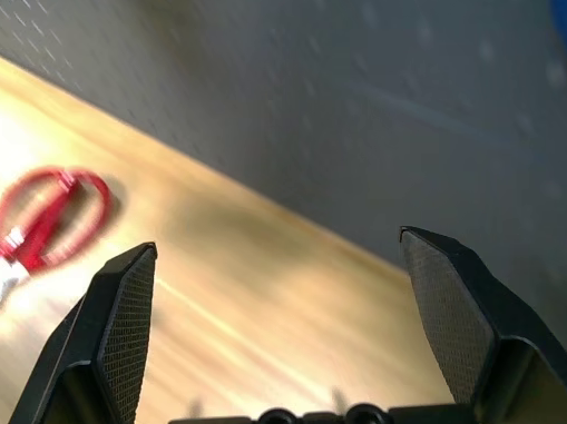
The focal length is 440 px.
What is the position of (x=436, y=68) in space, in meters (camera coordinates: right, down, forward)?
(0.062, -0.058, 0.184)

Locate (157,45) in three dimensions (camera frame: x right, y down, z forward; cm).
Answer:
(-7.9, -10.5, 27.4)

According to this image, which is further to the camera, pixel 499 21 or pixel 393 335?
pixel 393 335

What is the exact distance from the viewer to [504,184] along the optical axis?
205 millimetres

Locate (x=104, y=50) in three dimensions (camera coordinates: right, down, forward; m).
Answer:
(-0.130, -0.117, 0.312)

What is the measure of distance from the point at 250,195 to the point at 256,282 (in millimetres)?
72

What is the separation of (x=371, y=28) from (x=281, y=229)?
163mm

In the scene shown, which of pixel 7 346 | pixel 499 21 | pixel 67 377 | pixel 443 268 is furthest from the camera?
pixel 7 346

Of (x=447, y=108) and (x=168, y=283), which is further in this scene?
(x=168, y=283)

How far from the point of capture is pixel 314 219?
31.3cm

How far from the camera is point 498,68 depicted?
16.9 cm

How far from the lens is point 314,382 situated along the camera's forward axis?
0.846 feet

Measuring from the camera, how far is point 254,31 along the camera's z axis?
22.2 centimetres

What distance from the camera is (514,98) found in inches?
6.86

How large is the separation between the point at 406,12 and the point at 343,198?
0.408 feet

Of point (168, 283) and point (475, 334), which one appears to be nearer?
point (475, 334)

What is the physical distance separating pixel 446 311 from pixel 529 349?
0.03m

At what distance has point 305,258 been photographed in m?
0.30

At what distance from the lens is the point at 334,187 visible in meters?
0.27

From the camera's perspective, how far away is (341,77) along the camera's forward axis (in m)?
0.21

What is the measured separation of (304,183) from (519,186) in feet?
0.42

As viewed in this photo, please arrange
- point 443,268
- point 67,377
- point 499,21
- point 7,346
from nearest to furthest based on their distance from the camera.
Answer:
point 67,377 → point 443,268 → point 499,21 → point 7,346

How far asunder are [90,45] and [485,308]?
12.85 inches
